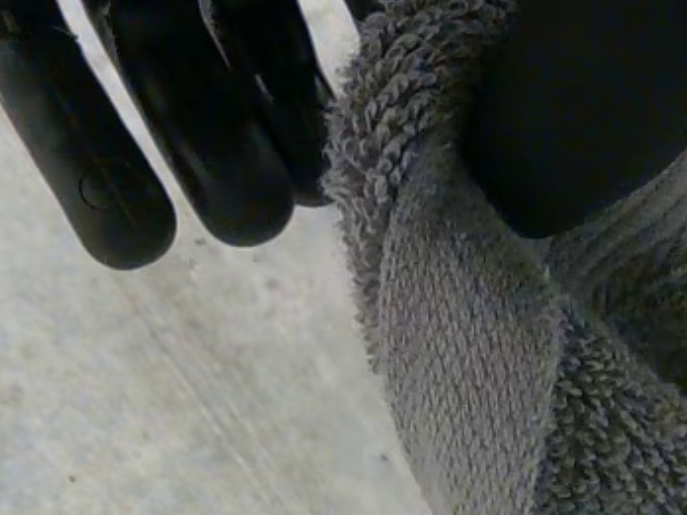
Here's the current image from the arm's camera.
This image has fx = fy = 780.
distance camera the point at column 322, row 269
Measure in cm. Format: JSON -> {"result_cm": 77.0}
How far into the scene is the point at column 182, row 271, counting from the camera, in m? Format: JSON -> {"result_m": 0.721}
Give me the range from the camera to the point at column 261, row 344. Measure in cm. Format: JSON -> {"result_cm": 73.4}
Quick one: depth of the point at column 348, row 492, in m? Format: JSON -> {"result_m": 0.732}
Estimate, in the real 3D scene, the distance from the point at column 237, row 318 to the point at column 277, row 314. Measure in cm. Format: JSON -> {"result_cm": 3.9}
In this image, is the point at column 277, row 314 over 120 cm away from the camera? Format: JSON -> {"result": false}
